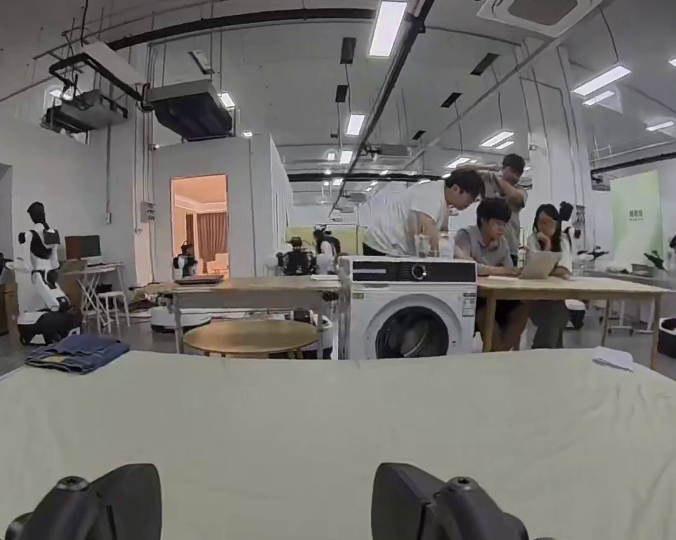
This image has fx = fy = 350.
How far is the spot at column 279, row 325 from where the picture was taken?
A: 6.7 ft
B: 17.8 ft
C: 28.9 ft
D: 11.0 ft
A

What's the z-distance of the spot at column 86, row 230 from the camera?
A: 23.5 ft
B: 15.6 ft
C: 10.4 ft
B

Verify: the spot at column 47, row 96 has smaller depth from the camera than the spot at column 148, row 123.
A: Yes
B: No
A

